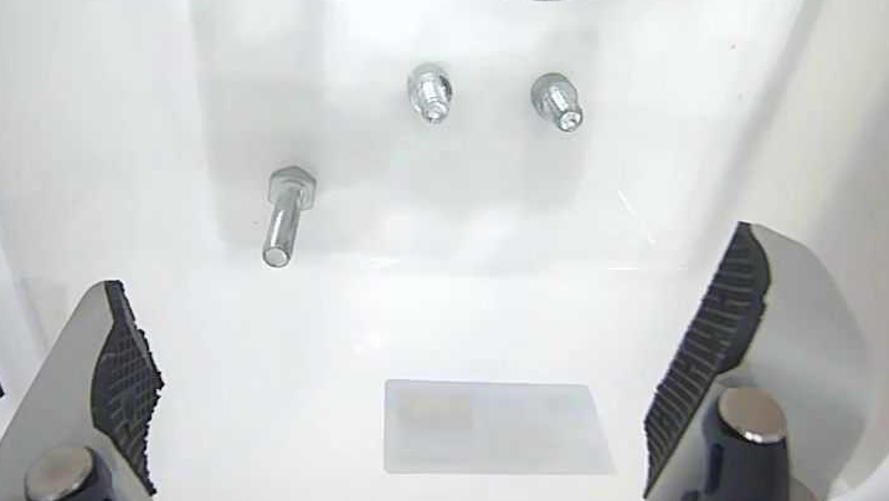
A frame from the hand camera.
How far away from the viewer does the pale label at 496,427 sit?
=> Approximately 6.4 inches.
